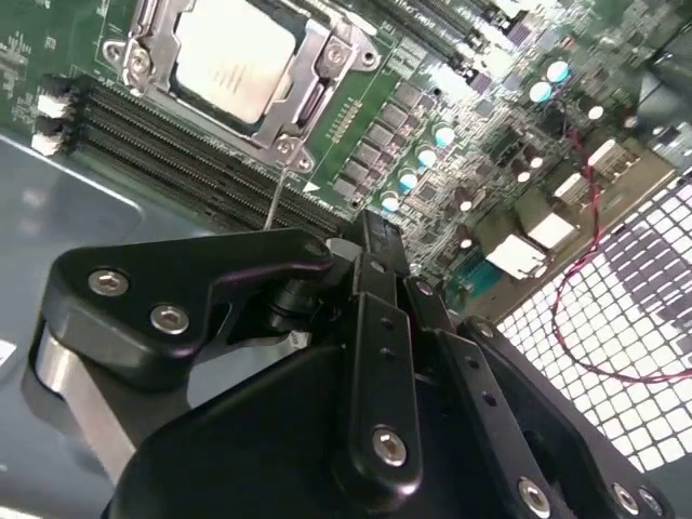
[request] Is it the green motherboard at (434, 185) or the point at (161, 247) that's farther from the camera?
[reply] The green motherboard at (434, 185) lies farther out.
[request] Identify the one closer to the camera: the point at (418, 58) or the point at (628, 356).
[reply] Pretty sure it's the point at (628, 356).
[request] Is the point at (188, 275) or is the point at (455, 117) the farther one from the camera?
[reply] The point at (455, 117) lies farther out.
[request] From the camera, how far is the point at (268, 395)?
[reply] Close to 2.8 inches.
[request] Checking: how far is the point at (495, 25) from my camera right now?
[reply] 6.4 inches or so.
